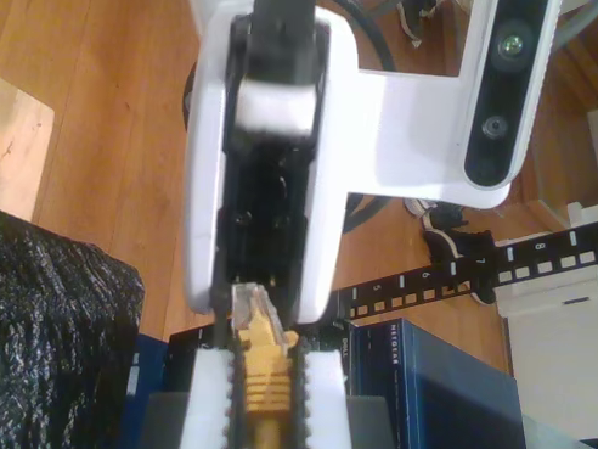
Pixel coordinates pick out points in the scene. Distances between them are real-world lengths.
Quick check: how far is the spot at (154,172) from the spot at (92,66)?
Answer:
~346 mm
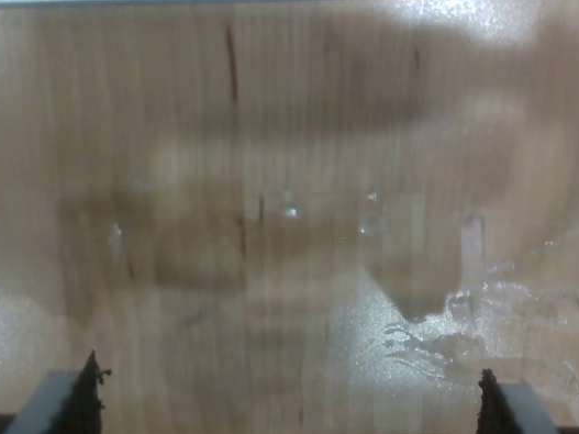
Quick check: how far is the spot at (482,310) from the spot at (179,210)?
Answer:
~78 mm
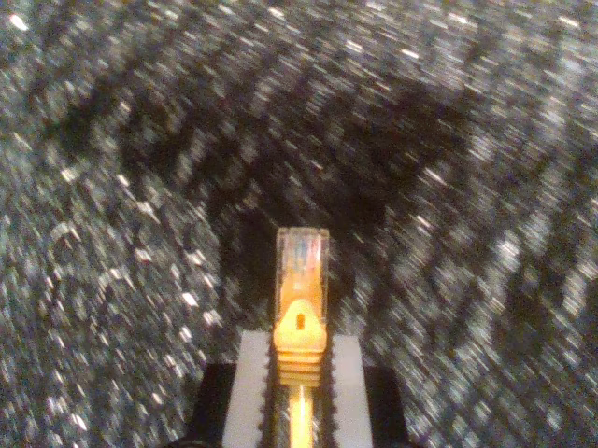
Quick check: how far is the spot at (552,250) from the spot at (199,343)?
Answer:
~102 mm
